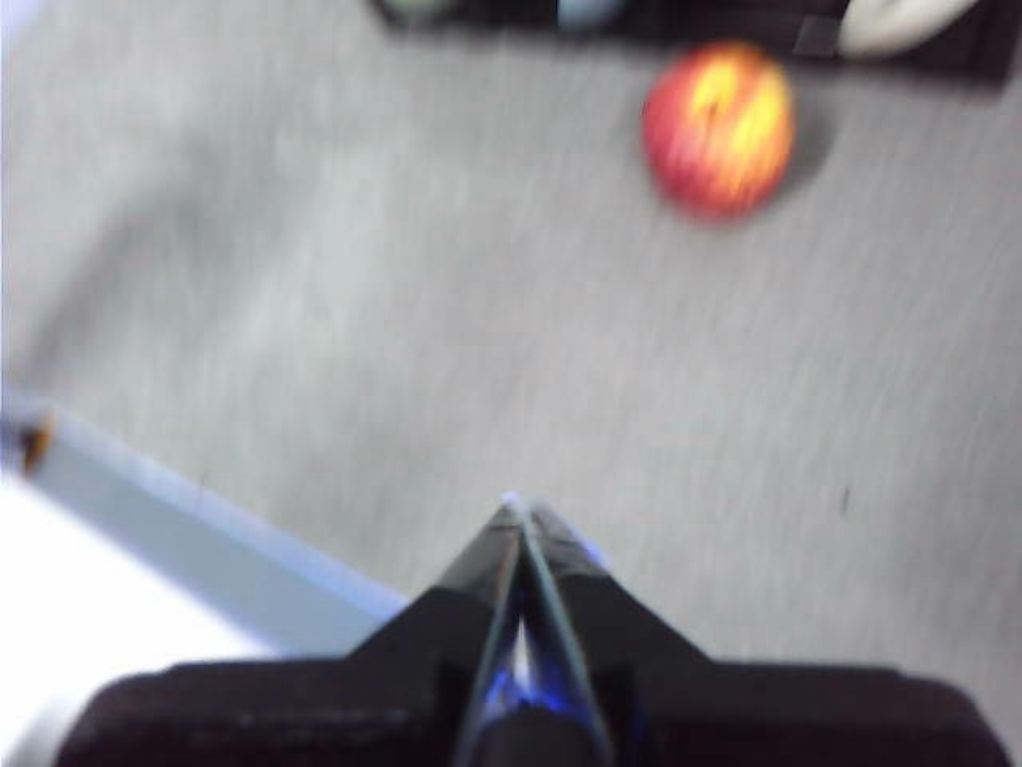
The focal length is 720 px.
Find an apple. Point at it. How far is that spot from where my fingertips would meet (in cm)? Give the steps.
Where the fingertips would meet: at (523, 520), depth: about 13.4 cm
Apple: at (720, 130), depth: about 32.9 cm
Forward = object depth - fingertip depth = 32.9 - 13.4 = 19.5 cm
Right of the fingertips: about 9.0 cm
Down from the fingertips: about -14.0 cm
Distance = sqrt(forward^2 + right^2 + down^2) = sqrt(19.5^2 + 9.0^2 + (-14.0)^2) = 25.6 cm
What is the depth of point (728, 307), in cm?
36.2
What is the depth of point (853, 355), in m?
0.333
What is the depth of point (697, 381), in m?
0.354
